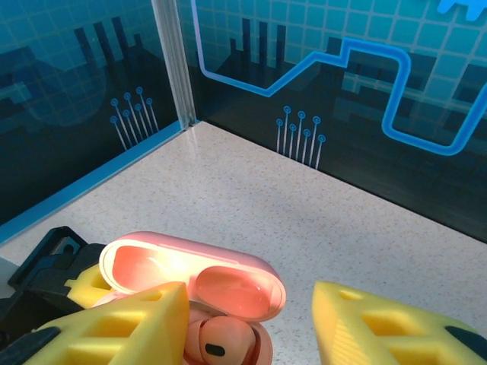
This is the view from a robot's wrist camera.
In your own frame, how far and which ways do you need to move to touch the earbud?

Left 0.8 cm, down 0.6 cm and back 1.1 cm.

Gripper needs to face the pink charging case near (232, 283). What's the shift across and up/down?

Left 0.5 cm and up 0.1 cm.

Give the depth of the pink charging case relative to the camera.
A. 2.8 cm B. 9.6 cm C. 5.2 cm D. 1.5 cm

B

